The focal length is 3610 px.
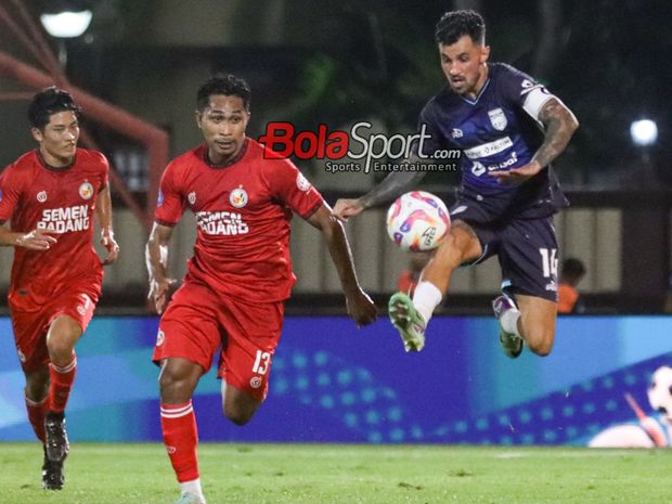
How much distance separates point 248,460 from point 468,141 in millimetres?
4865

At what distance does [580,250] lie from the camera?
2368 centimetres

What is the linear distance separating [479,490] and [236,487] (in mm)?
1262

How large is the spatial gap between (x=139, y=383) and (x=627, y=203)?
339 centimetres

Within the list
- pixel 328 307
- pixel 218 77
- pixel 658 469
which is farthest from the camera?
pixel 328 307

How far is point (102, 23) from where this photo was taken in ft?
80.2

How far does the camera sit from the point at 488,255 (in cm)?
1750

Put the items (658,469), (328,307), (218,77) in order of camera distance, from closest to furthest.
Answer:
(218,77) < (658,469) < (328,307)

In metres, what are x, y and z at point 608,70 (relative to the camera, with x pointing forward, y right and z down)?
(23.95, 1.81, -1.20)

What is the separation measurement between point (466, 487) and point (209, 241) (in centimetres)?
275

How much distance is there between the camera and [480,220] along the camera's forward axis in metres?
17.4

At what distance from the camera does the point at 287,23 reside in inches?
953

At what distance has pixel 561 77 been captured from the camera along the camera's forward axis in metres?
23.9

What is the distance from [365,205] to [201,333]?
3.53 ft

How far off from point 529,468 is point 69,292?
3.38 m

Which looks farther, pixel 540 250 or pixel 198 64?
pixel 198 64

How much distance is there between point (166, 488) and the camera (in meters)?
18.2

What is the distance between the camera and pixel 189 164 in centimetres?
1631

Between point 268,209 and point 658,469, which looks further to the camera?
point 658,469

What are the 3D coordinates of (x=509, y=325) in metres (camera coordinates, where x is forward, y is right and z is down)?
(17.83, 0.86, 0.36)

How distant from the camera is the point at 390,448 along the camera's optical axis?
22752 millimetres

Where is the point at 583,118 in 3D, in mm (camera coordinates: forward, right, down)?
(23993, 1645, -886)

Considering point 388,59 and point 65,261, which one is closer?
point 65,261
